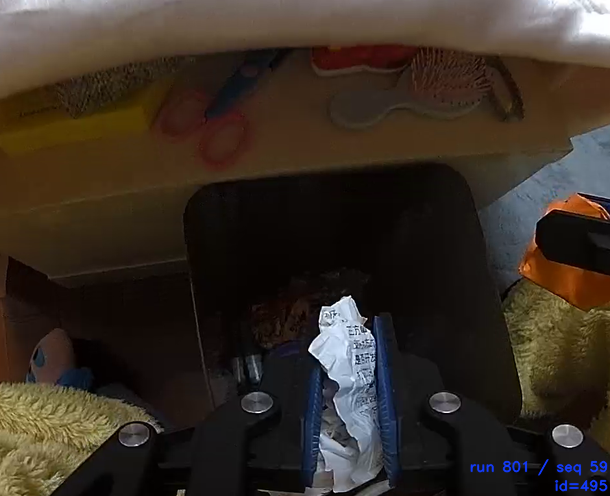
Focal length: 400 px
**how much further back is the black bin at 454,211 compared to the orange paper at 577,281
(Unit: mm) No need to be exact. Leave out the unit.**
141

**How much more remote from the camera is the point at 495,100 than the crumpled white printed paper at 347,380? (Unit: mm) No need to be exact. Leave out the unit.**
180

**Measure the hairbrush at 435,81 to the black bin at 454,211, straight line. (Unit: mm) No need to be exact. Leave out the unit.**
98

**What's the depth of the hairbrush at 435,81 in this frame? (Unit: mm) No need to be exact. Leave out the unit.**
264

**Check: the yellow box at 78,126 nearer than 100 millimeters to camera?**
nope

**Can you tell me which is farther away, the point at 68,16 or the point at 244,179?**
point at 244,179

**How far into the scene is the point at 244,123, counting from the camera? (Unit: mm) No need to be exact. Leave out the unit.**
248

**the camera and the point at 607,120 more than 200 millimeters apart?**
yep

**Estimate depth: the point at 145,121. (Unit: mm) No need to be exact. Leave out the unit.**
229

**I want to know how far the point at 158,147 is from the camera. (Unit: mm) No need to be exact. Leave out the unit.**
236

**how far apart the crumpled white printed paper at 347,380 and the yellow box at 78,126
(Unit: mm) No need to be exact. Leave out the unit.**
220

